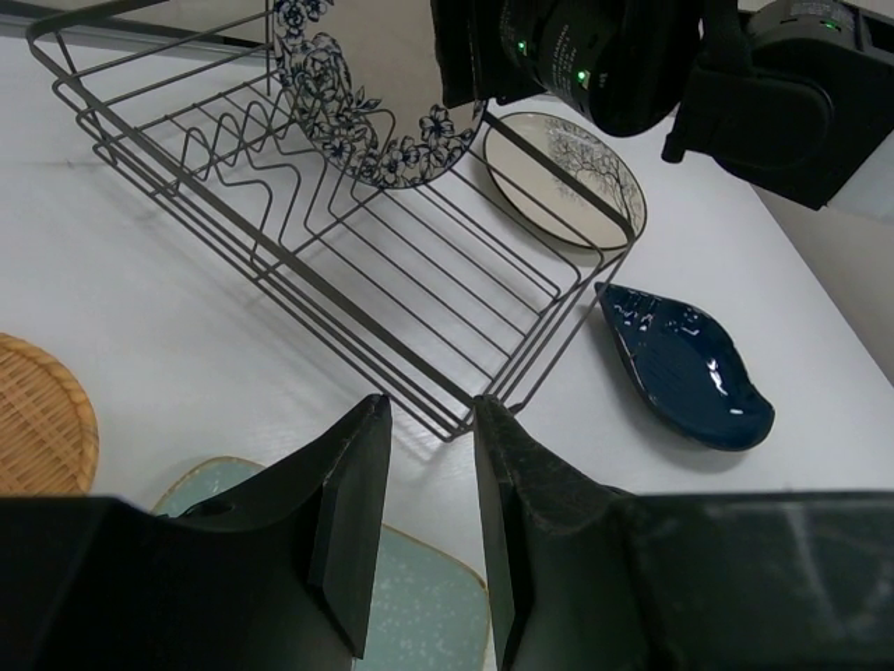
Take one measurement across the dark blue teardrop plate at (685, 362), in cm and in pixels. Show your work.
Real size ≈ 16.9 cm
Edges: (639, 291), (736, 450)
Size in the image = √((736 − 639)² + (450 − 291)²) = 186 px
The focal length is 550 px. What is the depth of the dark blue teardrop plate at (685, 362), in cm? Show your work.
Depth = focal length × real size ÷ size in the image = 550 × 16.9 ÷ 186 = 50.0 cm
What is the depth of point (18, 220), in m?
0.384
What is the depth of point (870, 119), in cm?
19.8
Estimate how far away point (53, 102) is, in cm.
44.4
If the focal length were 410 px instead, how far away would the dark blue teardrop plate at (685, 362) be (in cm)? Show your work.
Depth = focal length × real size ÷ size in the image = 410 × 16.9 ÷ 186 = 37.3 cm
